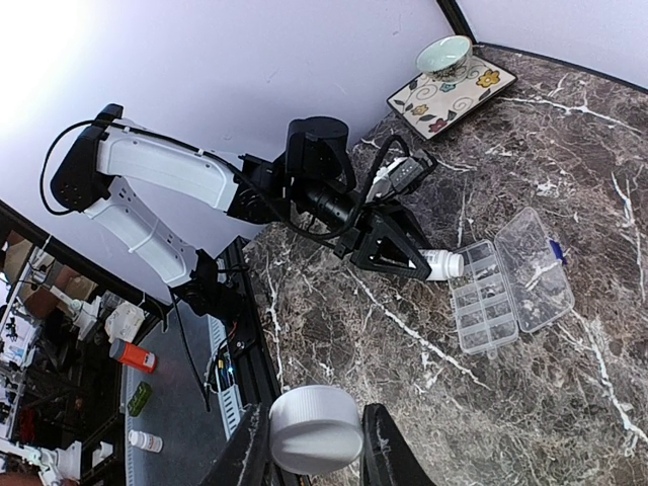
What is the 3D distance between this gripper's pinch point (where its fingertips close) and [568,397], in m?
0.297

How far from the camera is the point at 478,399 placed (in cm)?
30.4

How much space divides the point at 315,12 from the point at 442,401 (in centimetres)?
68.3

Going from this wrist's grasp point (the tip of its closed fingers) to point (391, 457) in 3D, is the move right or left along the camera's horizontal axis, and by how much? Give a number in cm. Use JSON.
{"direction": "right", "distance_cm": 1.7}

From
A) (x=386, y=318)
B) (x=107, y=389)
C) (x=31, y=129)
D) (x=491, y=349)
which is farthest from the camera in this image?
(x=107, y=389)

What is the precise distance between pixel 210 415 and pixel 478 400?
17.25 inches

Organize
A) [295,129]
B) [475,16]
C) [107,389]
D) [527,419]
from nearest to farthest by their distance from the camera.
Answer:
[527,419]
[295,129]
[475,16]
[107,389]

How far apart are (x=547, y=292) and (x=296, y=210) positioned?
1.069 feet

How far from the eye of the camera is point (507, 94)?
0.493 m

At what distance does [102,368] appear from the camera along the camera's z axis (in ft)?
9.176

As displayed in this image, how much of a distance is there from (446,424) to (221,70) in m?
0.667

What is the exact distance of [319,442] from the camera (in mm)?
84

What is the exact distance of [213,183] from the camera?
0.395 m

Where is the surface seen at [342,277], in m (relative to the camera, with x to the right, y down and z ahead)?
(0.043, 0.051, 0.522)

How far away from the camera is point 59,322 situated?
282.0cm

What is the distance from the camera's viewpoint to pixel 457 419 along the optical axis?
0.307 meters

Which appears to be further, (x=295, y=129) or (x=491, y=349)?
(x=295, y=129)

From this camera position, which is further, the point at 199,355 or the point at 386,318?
the point at 199,355

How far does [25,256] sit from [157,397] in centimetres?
55.7

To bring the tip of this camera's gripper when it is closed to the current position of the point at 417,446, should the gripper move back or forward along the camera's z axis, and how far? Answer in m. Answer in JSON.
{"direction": "forward", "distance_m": 0.222}

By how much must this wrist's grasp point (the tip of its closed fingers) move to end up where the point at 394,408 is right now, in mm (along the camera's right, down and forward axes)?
(91, 135, 265)

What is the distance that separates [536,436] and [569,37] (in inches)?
23.63

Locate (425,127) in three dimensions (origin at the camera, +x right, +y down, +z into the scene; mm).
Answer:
(195, -205, 564)

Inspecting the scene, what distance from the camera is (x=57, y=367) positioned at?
8.572ft

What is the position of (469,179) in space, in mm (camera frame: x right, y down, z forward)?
(224, -93, 464)

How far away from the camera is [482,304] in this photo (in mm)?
358

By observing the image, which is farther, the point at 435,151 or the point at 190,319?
the point at 190,319
